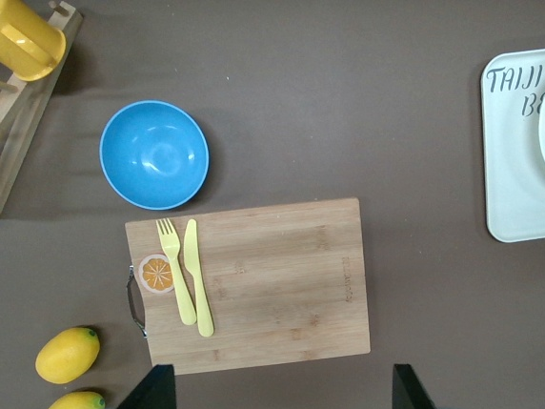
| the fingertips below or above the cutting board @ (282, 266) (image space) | Below. |
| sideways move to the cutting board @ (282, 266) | Left by 1.1 inches. |
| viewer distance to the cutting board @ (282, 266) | 20.9 inches. |
